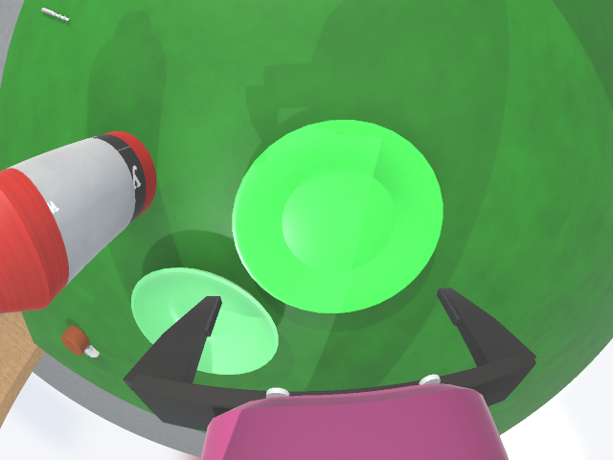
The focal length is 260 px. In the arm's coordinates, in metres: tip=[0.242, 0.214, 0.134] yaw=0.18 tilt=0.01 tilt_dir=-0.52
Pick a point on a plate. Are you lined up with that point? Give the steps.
Plate: pixel (337, 217)
Where the gripper would land: (320, 217)
Gap right in the picture ≈ 0.012 m
Gap up in the picture ≈ -0.001 m
Picture right, in the arm's axes = (cos(yaw), sin(yaw)) = (cos(0.18), sin(0.18)) = (0.984, 0.179)
Picture up, in the arm's axes = (-sin(yaw), cos(yaw)) = (-0.179, 0.984)
Move = gap right × picture right + gap up × picture up = 0.012 × (0.984, 0.179) + (-0.001) × (-0.179, 0.984) = (0.012, 0.001) m
New position = tip + move = (0.242, 0.214) + (0.012, 0.001) = (0.254, 0.215) m
Length of the move = √(0.012² + 0.001²) = 0.012 m
Lined up (within 0.02 m)? 0.012 < 0.02, so yes
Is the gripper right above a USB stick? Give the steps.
USB stick: pixel (91, 352)
Where the gripper would land: (320, 217)
Gap right in the picture ≈ -0.314 m
Gap up in the picture ≈ -0.192 m
Picture right, in the arm's axes = (cos(yaw), sin(yaw)) = (cos(0.18), sin(0.18)) = (0.984, 0.179)
Picture up, in the arm's axes = (-sin(yaw), cos(yaw)) = (-0.179, 0.984)
Move = gap right × picture right + gap up × picture up = -0.314 × (0.984, 0.179) + (-0.192) × (-0.179, 0.984) = (-0.275, -0.245) m
New position = tip + move = (0.242, 0.214) + (-0.275, -0.245) = (-0.033, -0.031) m
Length of the move = √((-0.275)² + (-0.245)²) = 0.368 m
Lined up (within 0.02 m)? 0.368 ≥ 0.02, so no
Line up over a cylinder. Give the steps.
Cylinder: pixel (75, 340)
Where the gripper would land: (320, 217)
Gap right in the picture ≈ -0.314 m
Gap up in the picture ≈ -0.155 m
Picture right, in the arm's axes = (cos(yaw), sin(yaw)) = (cos(0.18), sin(0.18)) = (0.984, 0.179)
Picture up, in the arm's axes = (-sin(yaw), cos(yaw)) = (-0.179, 0.984)
Move = gap right × picture right + gap up × picture up = -0.314 × (0.984, 0.179) + (-0.155) × (-0.179, 0.984) = (-0.281, -0.209) m
New position = tip + move = (0.242, 0.214) + (-0.281, -0.209) = (-0.039, 0.005) m
Length of the move = √((-0.281)² + (-0.209)²) = 0.350 m
Lined up before the move (within 0.02 m)? 0.350 ≥ 0.02, so no
